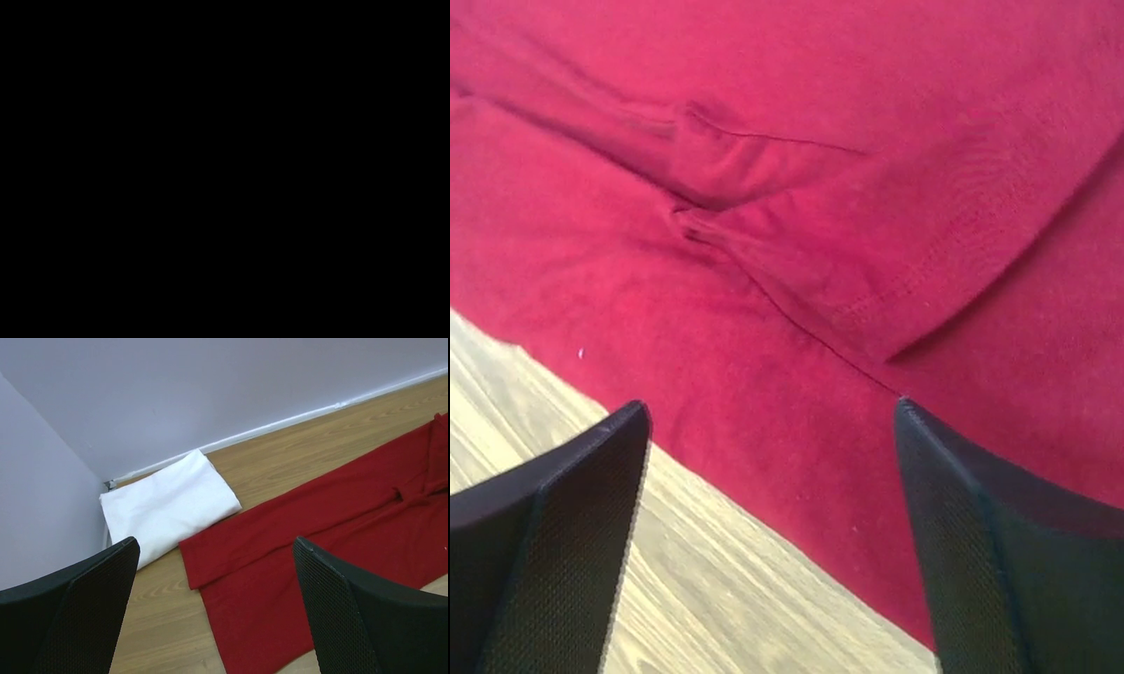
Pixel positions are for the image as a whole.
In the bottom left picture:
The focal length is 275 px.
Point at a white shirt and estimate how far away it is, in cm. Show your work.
Position in the image: (168, 506)
Edge pixels: (110, 538), (218, 473)
Apparent span = sqrt((218 - 110)^2 + (538 - 473)^2) = 126 px
True span: about 24.7 cm
Distance = focal length * true span / apparent span = 275 * 24.7 / 126 = 53.9 cm
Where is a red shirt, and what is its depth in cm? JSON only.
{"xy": [357, 546], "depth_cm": 42.2}
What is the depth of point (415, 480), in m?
0.46
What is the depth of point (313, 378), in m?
0.60
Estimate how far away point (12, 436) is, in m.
0.46
